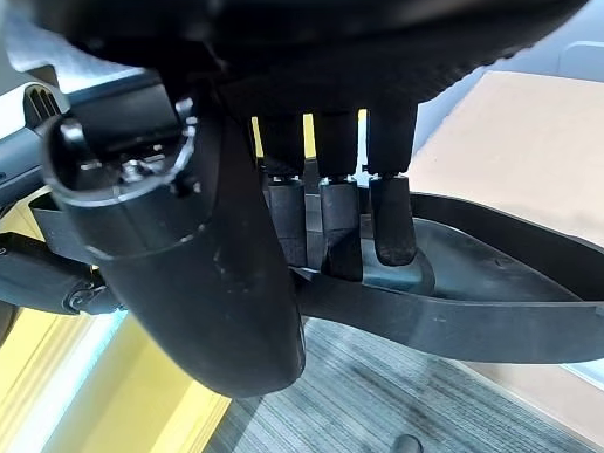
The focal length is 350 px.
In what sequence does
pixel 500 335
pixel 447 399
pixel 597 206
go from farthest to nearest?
pixel 447 399, pixel 597 206, pixel 500 335

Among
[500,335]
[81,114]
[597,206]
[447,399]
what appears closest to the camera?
[81,114]

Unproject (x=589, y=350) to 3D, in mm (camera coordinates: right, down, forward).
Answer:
(90, 39, 110)

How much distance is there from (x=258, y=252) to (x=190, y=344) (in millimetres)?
22

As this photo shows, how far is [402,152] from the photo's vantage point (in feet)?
0.412

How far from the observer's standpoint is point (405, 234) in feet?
0.412

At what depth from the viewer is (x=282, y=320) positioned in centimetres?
7.2

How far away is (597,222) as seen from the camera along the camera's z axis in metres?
0.391

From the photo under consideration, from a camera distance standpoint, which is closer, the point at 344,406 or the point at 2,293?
the point at 2,293

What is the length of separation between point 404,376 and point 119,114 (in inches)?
31.83

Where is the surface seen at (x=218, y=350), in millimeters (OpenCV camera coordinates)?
(-16, 24, 67)

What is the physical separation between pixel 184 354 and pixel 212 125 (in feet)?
0.144

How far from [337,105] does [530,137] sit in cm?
51.1

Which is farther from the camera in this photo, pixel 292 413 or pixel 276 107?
pixel 292 413

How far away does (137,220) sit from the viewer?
0.166ft

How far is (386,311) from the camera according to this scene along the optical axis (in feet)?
0.350

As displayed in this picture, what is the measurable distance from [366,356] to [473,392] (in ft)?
0.744

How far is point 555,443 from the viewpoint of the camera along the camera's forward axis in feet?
1.917

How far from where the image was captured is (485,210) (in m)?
0.193

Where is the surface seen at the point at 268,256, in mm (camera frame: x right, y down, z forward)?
(-7, 6, 68)

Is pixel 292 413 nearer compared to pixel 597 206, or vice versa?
pixel 597 206

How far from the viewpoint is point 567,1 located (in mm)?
52

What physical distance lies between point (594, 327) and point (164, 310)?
12.4cm
